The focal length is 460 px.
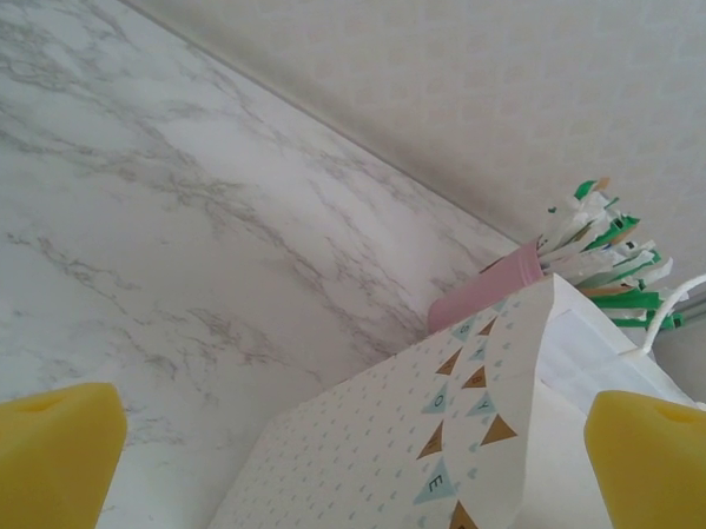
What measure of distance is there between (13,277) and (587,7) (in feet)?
1.96

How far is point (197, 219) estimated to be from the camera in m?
0.43

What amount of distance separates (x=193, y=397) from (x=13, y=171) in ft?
0.75

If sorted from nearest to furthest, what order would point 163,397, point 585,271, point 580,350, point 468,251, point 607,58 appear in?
point 580,350
point 163,397
point 585,271
point 607,58
point 468,251

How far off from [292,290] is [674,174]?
0.58 metres

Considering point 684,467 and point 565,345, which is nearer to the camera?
point 684,467

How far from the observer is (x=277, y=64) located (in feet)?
1.93

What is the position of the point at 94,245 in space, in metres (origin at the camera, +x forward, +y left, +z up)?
(0.364, 0.207, 0.015)

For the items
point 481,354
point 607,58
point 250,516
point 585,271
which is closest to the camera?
point 481,354

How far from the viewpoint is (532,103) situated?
0.59 m

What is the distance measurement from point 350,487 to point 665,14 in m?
0.58

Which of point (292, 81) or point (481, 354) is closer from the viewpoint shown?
point (481, 354)

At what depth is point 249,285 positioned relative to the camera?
42.8cm

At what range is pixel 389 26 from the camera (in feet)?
1.76

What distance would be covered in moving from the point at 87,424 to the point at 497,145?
65.0 cm

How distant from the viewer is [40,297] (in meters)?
0.32

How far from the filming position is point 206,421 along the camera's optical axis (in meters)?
0.35

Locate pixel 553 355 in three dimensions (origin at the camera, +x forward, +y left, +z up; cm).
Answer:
(22.2, -9.7, -4.4)

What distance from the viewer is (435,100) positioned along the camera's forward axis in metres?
0.60

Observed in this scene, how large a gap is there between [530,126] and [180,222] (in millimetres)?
468

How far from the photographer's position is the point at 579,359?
21.8 centimetres

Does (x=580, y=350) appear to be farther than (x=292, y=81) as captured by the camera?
No

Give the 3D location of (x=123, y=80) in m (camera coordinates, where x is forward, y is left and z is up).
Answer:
(0.463, 0.234, 0.187)
